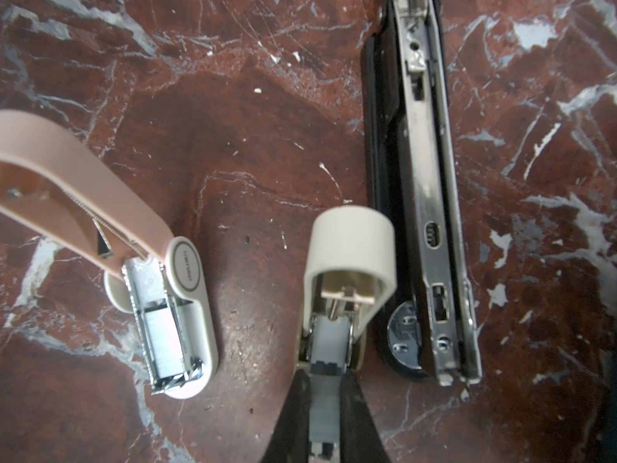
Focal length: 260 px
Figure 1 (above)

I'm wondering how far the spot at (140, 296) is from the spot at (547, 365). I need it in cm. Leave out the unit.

19

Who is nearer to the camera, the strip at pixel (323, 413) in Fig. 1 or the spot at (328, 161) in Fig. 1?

strip at pixel (323, 413) in Fig. 1

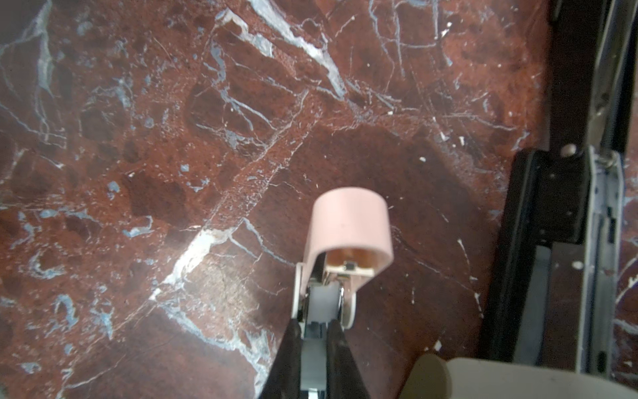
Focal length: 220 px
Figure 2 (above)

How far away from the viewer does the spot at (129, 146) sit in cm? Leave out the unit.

12

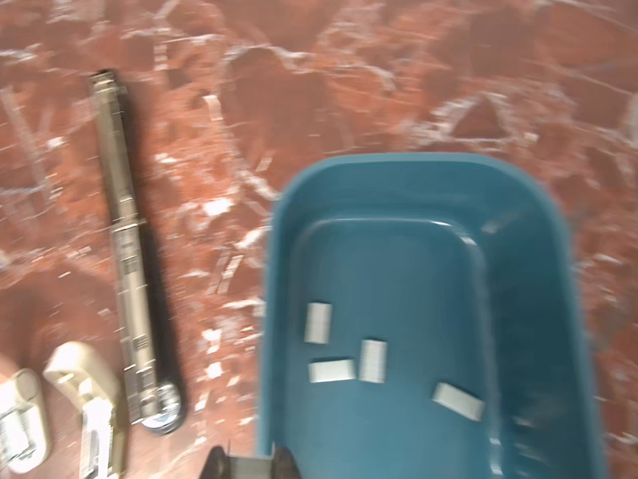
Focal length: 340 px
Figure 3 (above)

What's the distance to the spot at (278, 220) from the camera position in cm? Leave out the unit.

21

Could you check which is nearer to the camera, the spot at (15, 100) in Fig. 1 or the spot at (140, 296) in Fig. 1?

spot at (140, 296) in Fig. 1

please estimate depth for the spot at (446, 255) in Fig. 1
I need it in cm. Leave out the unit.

9

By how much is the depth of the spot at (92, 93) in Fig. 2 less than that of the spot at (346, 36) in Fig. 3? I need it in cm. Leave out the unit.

22

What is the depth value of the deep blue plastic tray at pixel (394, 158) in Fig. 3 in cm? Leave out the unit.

23

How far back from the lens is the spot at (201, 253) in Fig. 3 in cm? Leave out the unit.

27

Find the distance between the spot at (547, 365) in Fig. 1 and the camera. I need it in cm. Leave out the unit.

12

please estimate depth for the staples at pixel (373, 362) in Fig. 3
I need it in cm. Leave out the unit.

25

